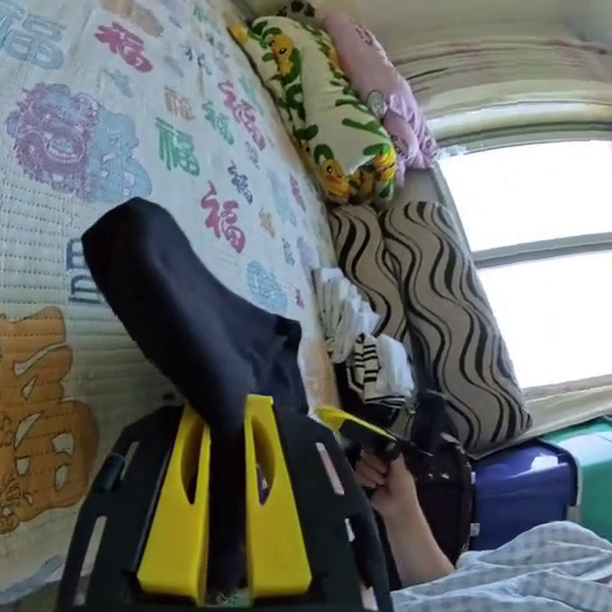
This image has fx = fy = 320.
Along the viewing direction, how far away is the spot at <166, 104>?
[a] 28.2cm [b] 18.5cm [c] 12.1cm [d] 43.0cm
[d]
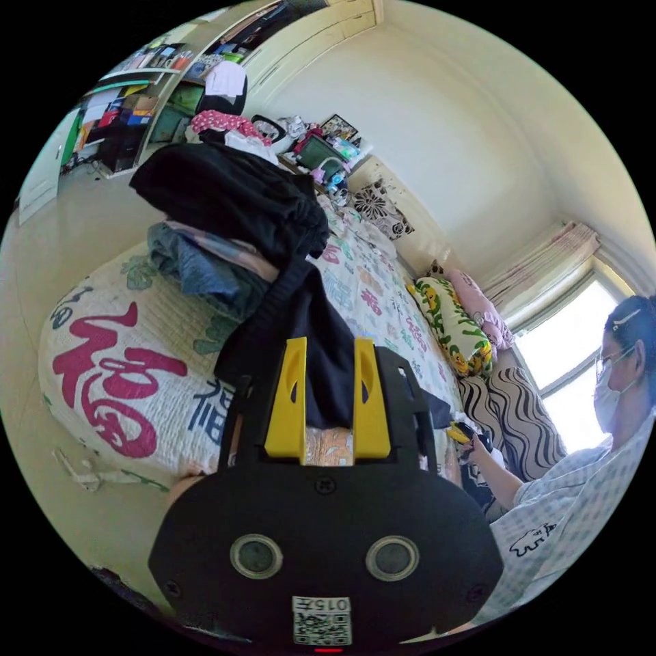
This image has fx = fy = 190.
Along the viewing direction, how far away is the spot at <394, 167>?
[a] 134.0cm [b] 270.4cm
[a]
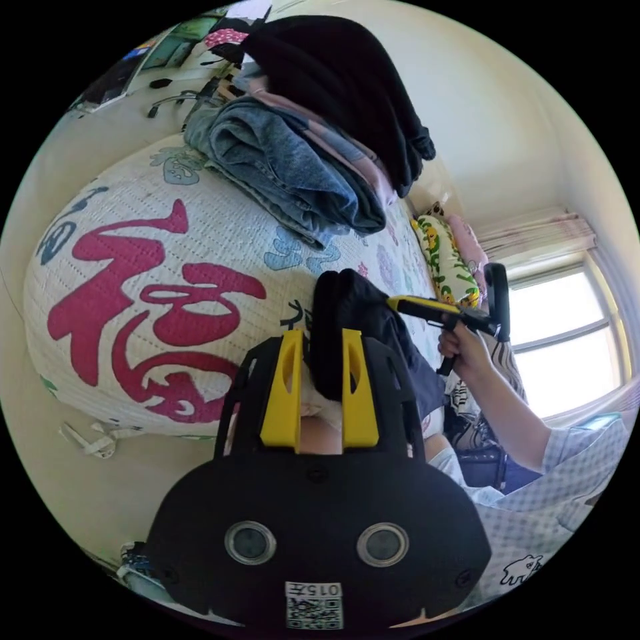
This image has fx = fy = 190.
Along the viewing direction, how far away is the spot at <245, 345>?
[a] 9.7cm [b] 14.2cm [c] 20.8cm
[b]
